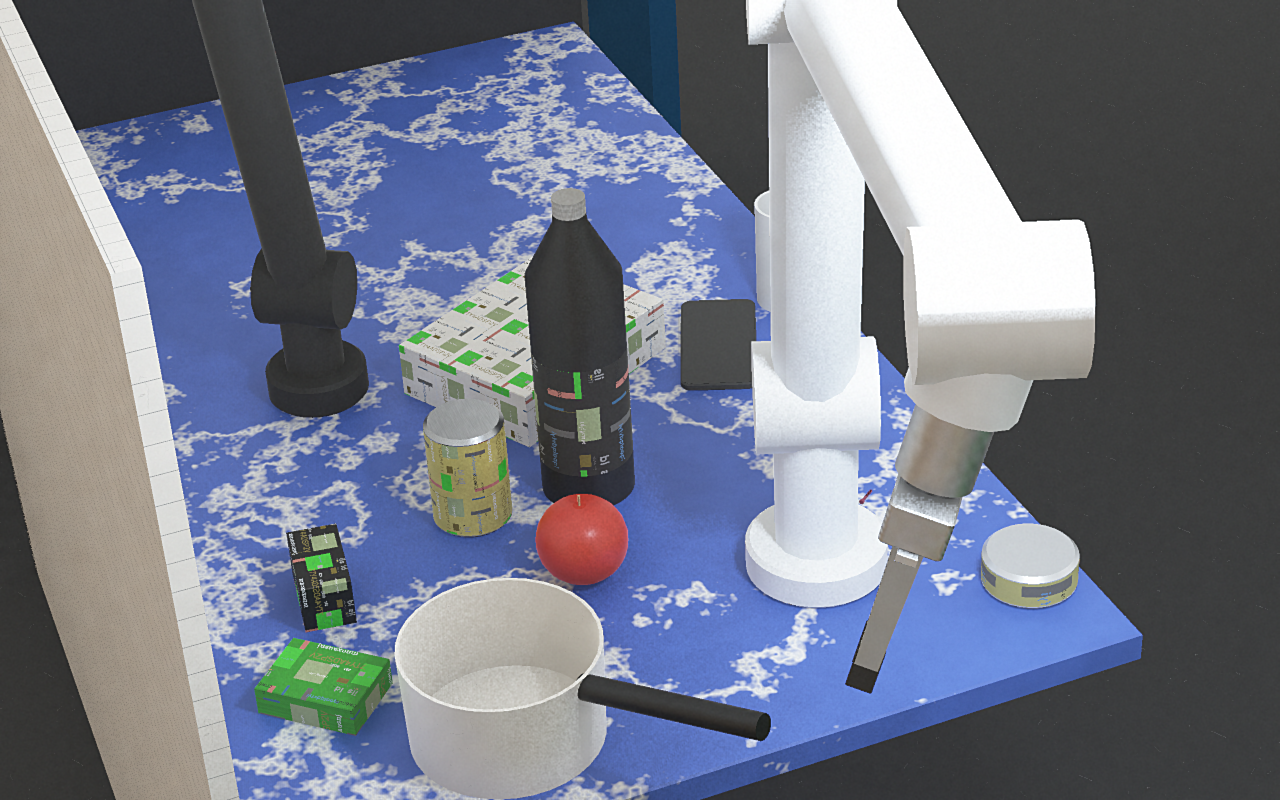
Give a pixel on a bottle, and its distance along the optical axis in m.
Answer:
[579, 358], 2.254 m

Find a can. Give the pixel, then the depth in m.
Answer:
(1030,566), 2.192 m

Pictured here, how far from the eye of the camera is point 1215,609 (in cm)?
316.3

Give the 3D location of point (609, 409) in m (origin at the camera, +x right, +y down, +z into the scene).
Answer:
(-0.028, 0.009, 2.295)

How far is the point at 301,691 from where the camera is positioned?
6.921 feet

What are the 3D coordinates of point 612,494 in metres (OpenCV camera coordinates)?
(-0.026, 0.088, 2.347)

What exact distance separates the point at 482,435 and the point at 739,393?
0.337 m

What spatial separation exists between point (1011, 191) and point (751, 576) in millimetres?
1949

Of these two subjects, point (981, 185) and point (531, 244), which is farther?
point (531, 244)

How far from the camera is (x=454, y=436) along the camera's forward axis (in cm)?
226.7

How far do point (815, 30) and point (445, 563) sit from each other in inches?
29.41

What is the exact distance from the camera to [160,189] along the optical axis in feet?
9.528

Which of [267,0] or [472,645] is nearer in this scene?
[472,645]

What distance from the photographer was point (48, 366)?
2267 millimetres

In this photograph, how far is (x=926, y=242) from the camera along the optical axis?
1509 millimetres

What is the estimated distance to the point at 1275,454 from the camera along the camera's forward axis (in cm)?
343.0

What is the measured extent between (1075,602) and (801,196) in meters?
0.494

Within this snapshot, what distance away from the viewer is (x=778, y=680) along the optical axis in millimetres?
2136

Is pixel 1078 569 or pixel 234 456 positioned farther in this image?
pixel 234 456
